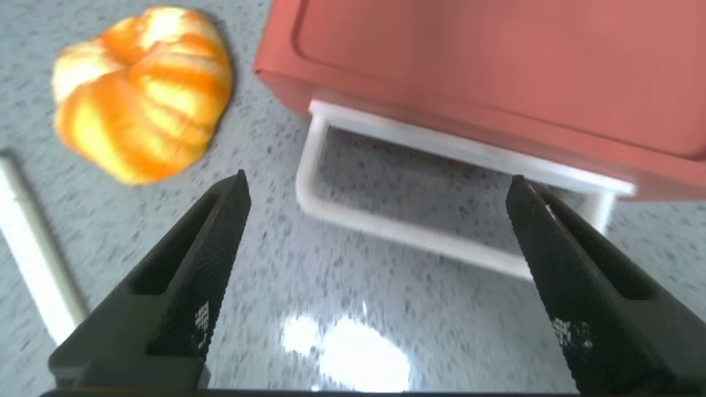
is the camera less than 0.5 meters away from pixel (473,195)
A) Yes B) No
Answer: A)
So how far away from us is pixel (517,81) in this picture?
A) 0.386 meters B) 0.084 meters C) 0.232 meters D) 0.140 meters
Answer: D)
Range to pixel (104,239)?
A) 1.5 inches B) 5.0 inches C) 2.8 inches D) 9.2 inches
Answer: D)
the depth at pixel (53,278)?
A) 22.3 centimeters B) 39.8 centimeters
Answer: A)
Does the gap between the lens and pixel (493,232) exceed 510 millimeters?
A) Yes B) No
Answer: B)
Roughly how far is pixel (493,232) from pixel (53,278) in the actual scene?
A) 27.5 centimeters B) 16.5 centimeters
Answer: A)
